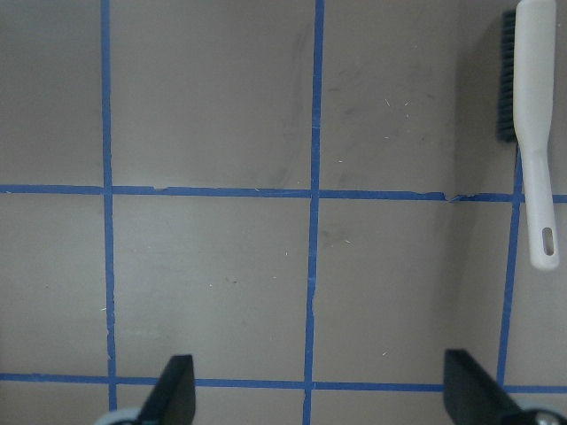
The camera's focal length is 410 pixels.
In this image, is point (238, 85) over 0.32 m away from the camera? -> yes
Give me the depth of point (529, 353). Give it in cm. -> It's 50.6 cm away.
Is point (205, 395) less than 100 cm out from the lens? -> yes
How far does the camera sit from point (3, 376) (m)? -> The depth is 0.516 m.
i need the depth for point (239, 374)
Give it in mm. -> Its depth is about 513 mm.
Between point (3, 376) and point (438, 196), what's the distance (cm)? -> approx 58.4 cm
